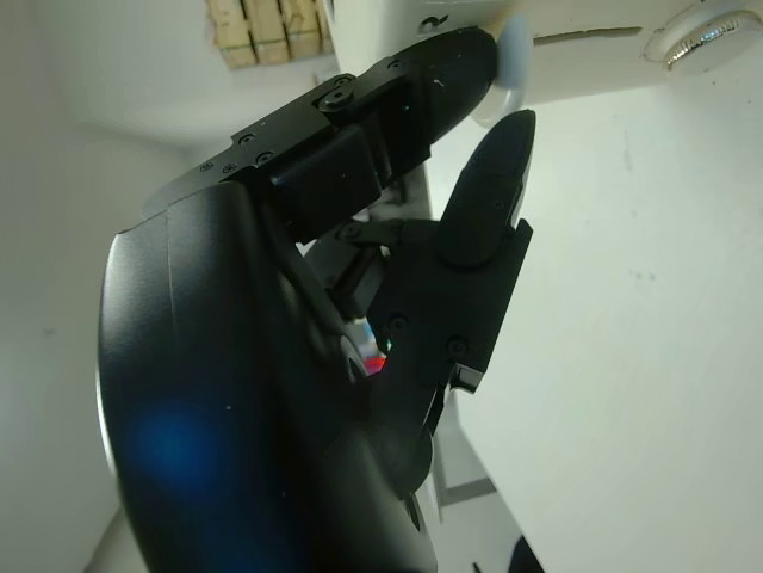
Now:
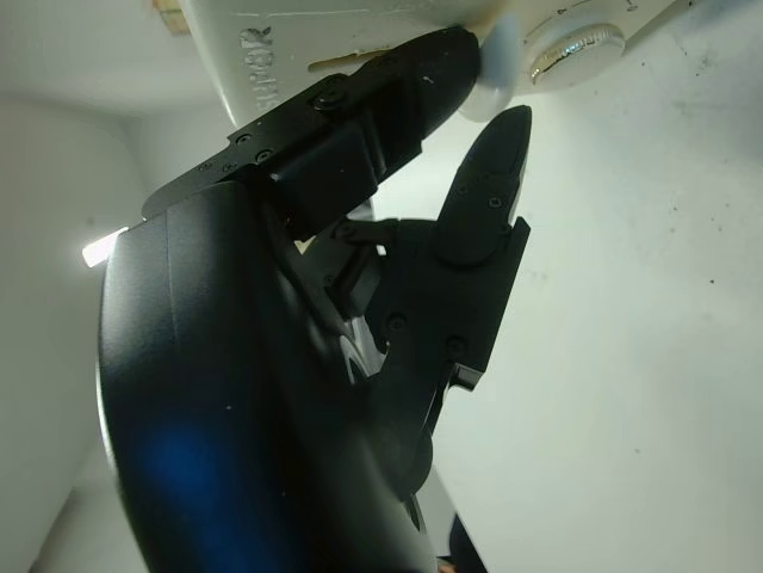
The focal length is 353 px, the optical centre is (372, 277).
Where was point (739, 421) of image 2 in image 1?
out of view
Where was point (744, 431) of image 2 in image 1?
out of view
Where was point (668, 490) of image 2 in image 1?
out of view
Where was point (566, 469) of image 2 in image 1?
[677, 480]
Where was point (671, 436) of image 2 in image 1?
out of view
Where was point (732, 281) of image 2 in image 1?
out of view
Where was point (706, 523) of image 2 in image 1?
out of view
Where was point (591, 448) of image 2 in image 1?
[712, 456]
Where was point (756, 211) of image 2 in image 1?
out of view
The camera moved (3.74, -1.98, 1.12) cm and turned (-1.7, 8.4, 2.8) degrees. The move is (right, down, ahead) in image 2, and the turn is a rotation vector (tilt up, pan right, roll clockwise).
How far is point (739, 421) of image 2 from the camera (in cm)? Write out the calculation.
Match in image 1: out of view, so can't triangulate
Depth ≈ 15.3 cm
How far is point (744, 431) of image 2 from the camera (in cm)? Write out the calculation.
Match in image 1: out of view, so can't triangulate
Depth ≈ 15.2 cm
